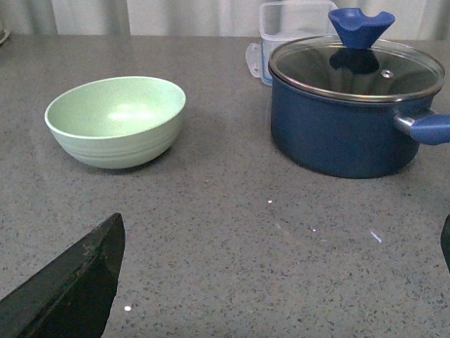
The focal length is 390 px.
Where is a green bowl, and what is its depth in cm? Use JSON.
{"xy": [117, 121], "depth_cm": 42.8}
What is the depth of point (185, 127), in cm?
45.2
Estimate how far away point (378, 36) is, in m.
0.357
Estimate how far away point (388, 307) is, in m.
0.248
